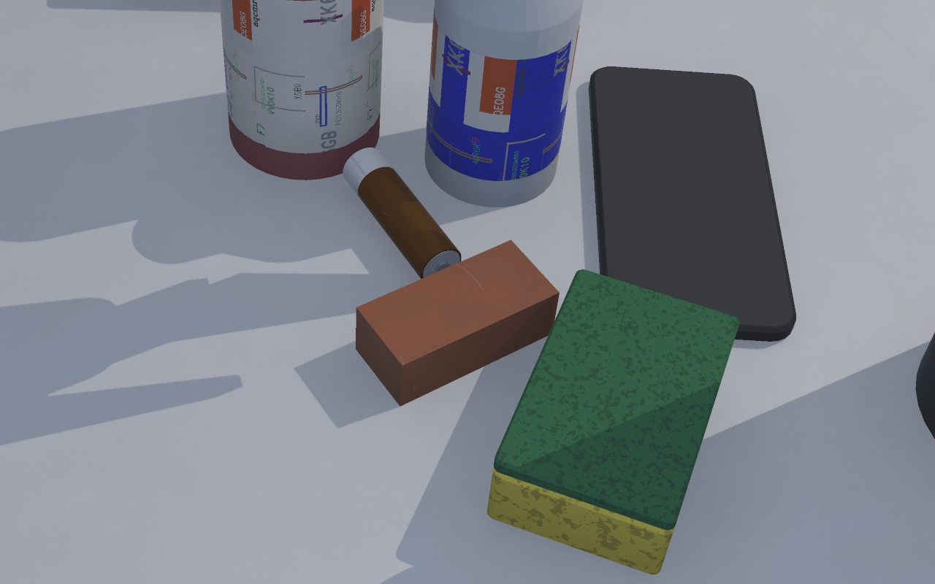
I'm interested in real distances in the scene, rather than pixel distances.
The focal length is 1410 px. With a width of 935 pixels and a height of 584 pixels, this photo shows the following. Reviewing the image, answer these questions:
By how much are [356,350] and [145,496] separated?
0.096m

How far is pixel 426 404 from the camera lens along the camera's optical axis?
1.678 feet

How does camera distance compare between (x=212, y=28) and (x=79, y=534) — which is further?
(x=212, y=28)

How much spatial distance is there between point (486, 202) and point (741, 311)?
4.48 inches

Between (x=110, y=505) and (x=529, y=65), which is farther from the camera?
(x=529, y=65)

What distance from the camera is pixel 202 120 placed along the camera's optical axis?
0.606 m

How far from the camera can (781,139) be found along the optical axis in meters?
0.624

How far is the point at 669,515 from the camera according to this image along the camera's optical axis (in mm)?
446

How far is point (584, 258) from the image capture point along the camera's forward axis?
56.6cm

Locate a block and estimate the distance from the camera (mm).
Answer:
(455, 321), 508 mm

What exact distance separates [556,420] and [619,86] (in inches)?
8.38

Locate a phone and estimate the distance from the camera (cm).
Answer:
[689,194], 58.4 cm

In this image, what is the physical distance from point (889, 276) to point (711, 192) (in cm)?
7.9

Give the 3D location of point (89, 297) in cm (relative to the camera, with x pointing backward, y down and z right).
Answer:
(-53.4, 0.2, -14.3)

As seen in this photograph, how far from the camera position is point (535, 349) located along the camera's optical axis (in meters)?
0.533

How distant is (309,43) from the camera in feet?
1.749

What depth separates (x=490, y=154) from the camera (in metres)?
0.561

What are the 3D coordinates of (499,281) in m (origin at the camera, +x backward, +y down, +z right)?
(-0.523, -0.004, 0.012)

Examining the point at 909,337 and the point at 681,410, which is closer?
the point at 681,410
